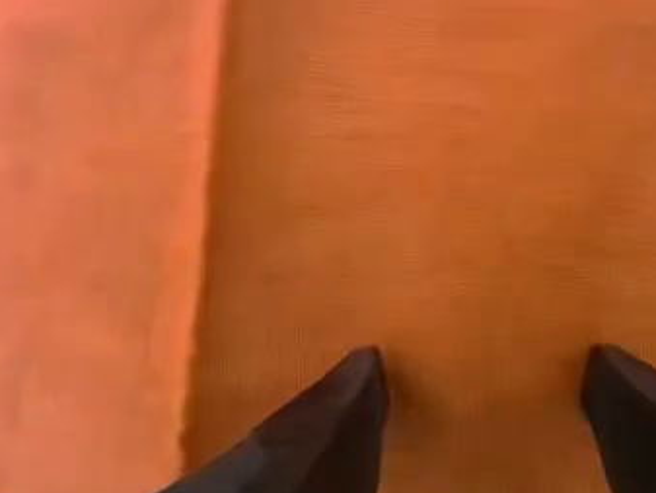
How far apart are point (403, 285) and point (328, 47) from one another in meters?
0.044

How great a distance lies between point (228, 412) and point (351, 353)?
28 mm

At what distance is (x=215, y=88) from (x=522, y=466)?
3.42 inches

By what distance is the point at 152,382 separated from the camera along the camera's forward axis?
0.119 metres

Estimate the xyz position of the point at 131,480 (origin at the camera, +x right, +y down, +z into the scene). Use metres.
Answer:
(-0.035, 0.042, 0.118)

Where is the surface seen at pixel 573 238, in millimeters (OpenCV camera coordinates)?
(43, -1, 105)

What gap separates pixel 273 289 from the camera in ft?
0.384

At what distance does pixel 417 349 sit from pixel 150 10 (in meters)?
0.077

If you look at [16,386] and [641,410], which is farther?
[16,386]

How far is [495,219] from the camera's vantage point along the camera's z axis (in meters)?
0.108

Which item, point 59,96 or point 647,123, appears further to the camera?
point 59,96

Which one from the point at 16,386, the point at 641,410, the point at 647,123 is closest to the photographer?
the point at 641,410

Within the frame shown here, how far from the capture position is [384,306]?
112 mm

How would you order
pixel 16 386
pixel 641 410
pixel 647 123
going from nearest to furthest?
pixel 641 410
pixel 647 123
pixel 16 386

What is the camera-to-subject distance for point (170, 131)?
0.397 ft

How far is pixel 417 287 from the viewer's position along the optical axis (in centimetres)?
11.0

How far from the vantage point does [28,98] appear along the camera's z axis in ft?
0.409

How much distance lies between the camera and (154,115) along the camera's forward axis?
121 millimetres

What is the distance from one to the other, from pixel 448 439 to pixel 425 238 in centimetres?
3.6

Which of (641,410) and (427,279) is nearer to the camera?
(641,410)

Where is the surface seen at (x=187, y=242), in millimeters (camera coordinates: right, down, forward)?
(-25, -1, 120)

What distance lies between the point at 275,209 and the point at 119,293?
0.032 metres

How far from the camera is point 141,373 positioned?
0.392 ft
